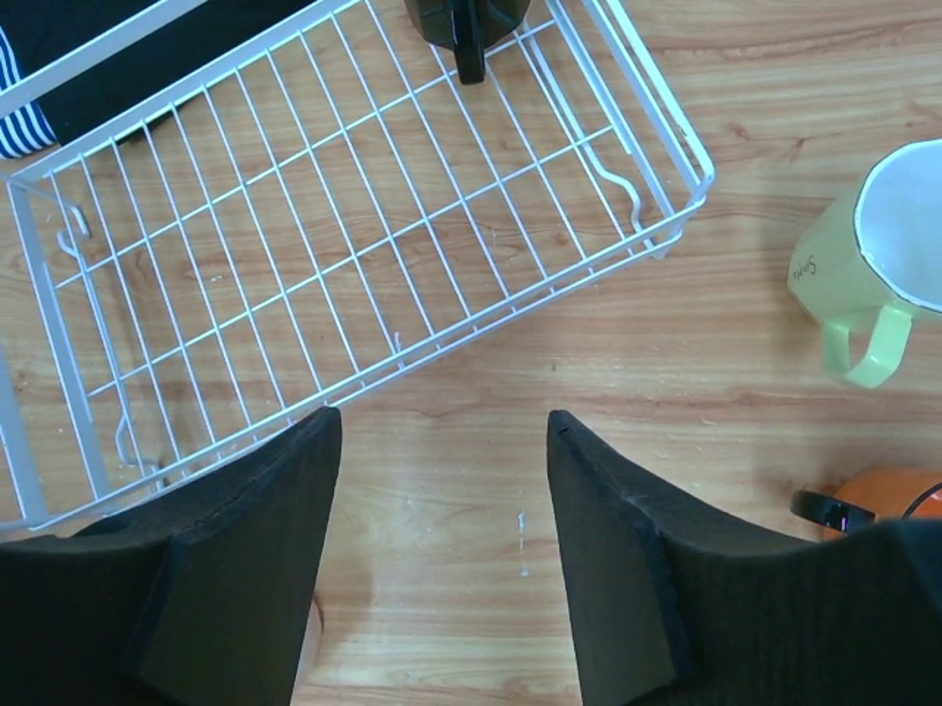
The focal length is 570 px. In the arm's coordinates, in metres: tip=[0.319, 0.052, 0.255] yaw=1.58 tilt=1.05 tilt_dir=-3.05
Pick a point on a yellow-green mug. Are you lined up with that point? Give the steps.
Yellow-green mug: pixel (864, 275)
Where the gripper would land if lowered straight down: (511, 439)
Error right in the image ≈ 0.176 m
Error up in the image ≈ 0.073 m
Image right, in the arm's axes = (cos(yaw), sin(yaw)) = (cos(1.58), sin(1.58)) = (-0.009, 1.000)
Image up, in the arm's axes = (-sin(yaw), cos(yaw)) = (-1.000, -0.009)
Move = error right × image right + error up × image up = 0.176 × (-0.009, 1.000) + 0.073 × (-1.000, -0.009) = (-0.075, 0.175) m
Target = tip + move = (0.319, 0.052) + (-0.075, 0.175) = (0.244, 0.227) m
Length of the move = √((-0.075)² + 0.175²) = 0.190 m
Lined up (within 0.02 m)? 0.190 ≥ 0.02, so no
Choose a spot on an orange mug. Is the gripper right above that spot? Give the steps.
Orange mug: pixel (880, 493)
Where the gripper would land if lowered straight down: (511, 439)
Error right in the image ≈ 0.197 m
Error up in the image ≈ -0.030 m
Image right, in the arm's axes = (cos(yaw), sin(yaw)) = (cos(1.58), sin(1.58)) = (-0.009, 1.000)
Image up, in the arm's axes = (-sin(yaw), cos(yaw)) = (-1.000, -0.009)
Move = error right × image right + error up × image up = 0.197 × (-0.009, 1.000) + (-0.030) × (-1.000, -0.009) = (0.028, 0.197) m
Target = tip + move = (0.319, 0.052) + (0.028, 0.197) = (0.347, 0.249) m
Length of the move = √(0.028² + 0.197²) = 0.199 m
Lined up (within 0.02 m)? 0.199 ≥ 0.02, so no
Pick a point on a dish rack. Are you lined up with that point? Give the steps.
Dish rack: pixel (334, 212)
Where the gripper would land if lowered straight down: (511, 439)
Error right in the image ≈ -0.128 m
Error up in the image ≈ 0.168 m
Image right, in the arm's axes = (cos(yaw), sin(yaw)) = (cos(1.58), sin(1.58)) = (-0.009, 1.000)
Image up, in the arm's axes = (-sin(yaw), cos(yaw)) = (-1.000, -0.009)
Move = error right × image right + error up × image up = -0.128 × (-0.009, 1.000) + 0.168 × (-1.000, -0.009) = (-0.167, -0.130) m
Target = tip + move = (0.319, 0.052) + (-0.167, -0.130) = (0.152, -0.078) m
Length of the move = √((-0.167)² + (-0.130)²) = 0.212 m
Lined up (within 0.02 m)? 0.212 ≥ 0.02, so no
